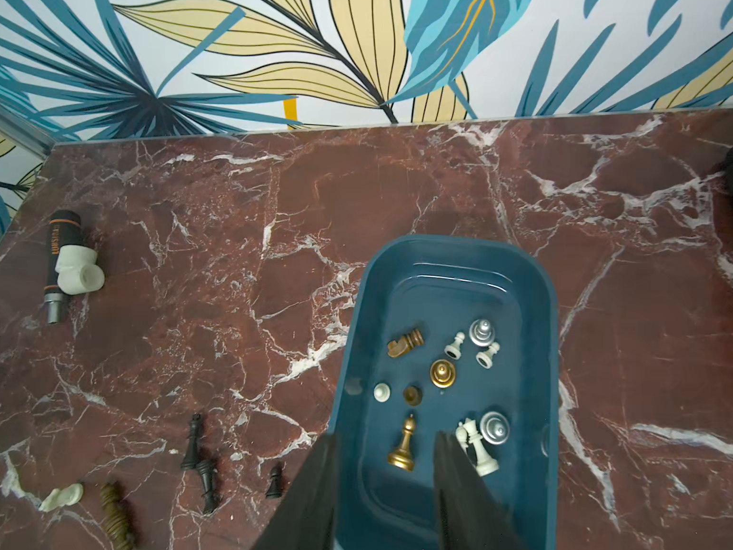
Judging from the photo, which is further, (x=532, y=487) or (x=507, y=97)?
(x=507, y=97)

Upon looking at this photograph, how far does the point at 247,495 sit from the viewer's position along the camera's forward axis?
0.322 m

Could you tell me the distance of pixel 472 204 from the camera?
14.56 inches

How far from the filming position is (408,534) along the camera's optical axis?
0.900 ft

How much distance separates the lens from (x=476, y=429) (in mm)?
284

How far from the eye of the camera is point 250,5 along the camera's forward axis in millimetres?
352

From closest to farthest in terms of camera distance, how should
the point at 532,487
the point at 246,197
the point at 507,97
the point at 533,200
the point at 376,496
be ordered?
the point at 532,487 → the point at 376,496 → the point at 533,200 → the point at 507,97 → the point at 246,197

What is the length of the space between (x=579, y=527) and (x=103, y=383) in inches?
20.07

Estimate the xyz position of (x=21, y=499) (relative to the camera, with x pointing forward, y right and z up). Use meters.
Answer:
(0.376, -0.374, -0.228)

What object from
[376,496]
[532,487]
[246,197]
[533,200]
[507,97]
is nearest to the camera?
[532,487]

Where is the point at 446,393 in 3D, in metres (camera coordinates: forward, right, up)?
(0.307, 0.078, -0.105)

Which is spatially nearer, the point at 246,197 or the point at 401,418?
the point at 401,418

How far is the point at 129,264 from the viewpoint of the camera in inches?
18.07

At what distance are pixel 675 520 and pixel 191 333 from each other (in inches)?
19.22

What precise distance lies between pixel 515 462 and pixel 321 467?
0.850 feet

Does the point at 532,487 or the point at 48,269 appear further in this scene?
the point at 48,269

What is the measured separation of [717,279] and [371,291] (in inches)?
12.91

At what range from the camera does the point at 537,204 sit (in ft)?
1.153

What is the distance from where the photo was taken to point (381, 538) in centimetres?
26.7

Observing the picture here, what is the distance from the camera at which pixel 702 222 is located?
0.996ft

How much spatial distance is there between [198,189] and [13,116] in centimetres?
40.0

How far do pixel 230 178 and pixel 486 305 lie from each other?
385 mm

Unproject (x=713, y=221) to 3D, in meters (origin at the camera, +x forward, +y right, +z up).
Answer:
(0.302, 0.348, 0.050)
